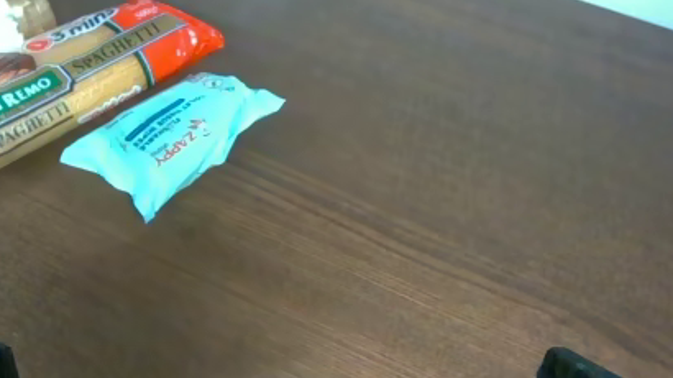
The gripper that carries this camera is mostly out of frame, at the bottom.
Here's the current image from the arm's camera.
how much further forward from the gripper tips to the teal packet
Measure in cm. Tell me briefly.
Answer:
23.4 centimeters in the pointing direction.
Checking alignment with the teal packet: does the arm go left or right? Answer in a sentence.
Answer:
That's left.
